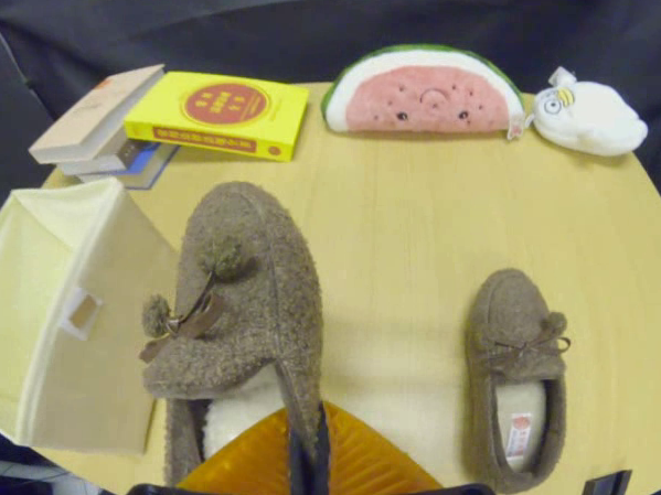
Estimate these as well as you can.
Input: Please report the distance between the lens and the wooden table at x=411, y=222. (in m) A rough figure will do.
Output: 0.42 m
Input: Between the watermelon-slice plush at x=424, y=90 and the cream fabric storage box at x=45, y=321, what's closest to the camera?
Output: the cream fabric storage box
Input: Has the yellow book at x=217, y=115 got more than 0.9 m of space between it and the camera?
Output: no
